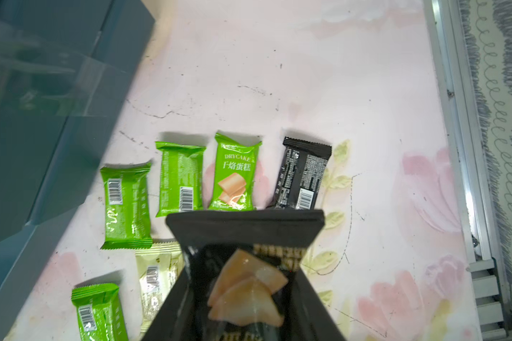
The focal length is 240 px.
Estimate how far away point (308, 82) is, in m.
0.265
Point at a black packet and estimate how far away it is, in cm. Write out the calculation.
Pixel: (306, 155)
Endpoints: (279, 172), (321, 181)
Size in pixels = sqrt((321 - 279)^2 + (181 - 172)^2) = 43 px
Real size ≈ 4.4 cm
Depth = focal length * real size / size in pixels = 240 * 4.4 / 43 = 24.6 cm
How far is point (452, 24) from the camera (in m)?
0.303
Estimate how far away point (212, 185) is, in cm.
26.6
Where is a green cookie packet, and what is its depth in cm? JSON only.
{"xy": [127, 216], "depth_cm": 25.0}
